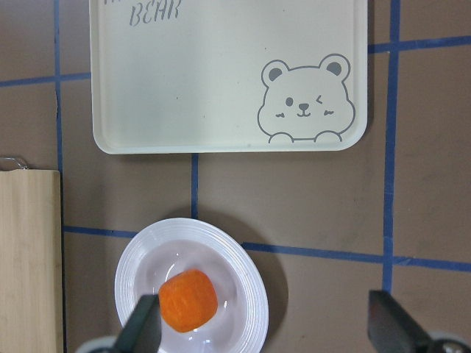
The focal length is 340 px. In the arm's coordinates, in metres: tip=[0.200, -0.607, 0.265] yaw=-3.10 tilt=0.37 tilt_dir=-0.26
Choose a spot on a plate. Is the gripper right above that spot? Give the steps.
Plate: pixel (202, 75)
Going straight down, the gripper lands at: (325, 226)
Gap right in the picture ≈ -0.154 m
Gap up in the picture ≈ 0.199 m
Picture right, in the arm's axes = (cos(yaw), sin(yaw)) = (cos(-3.10), sin(-3.10)) = (-0.999, -0.042)
Picture up, in the arm's axes = (-sin(yaw), cos(yaw)) = (0.042, -0.999)
Move = gap right · picture right + gap up · picture up = -0.154 · (-0.999, -0.042) + 0.199 · (0.042, -0.999) = (0.162, -0.192) m
Target = tip + move = (0.200, -0.607) + (0.162, -0.192) = (0.362, -0.799) m
Distance to move = √(0.162² + (-0.192)²) = 0.251 m
Lined up (within 0.02 m)? 0.251 ≥ 0.02, so no
